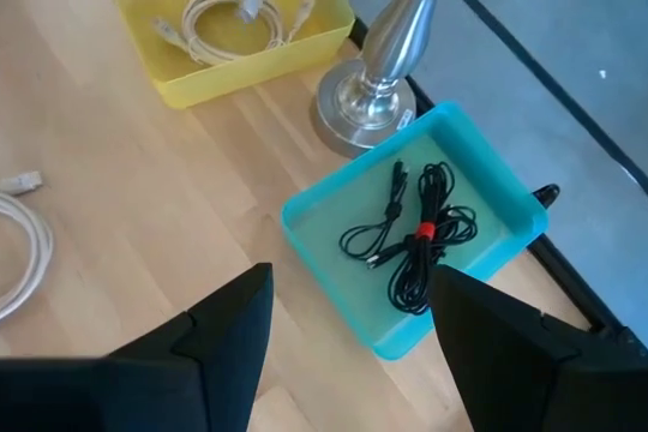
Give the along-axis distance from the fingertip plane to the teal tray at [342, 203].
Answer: About 13.7 inches.
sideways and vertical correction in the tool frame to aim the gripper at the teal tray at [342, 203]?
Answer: Right 0.7 inches / down 3.8 inches.
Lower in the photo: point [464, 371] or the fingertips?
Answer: Point [464, 371].
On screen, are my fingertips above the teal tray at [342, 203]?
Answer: No.
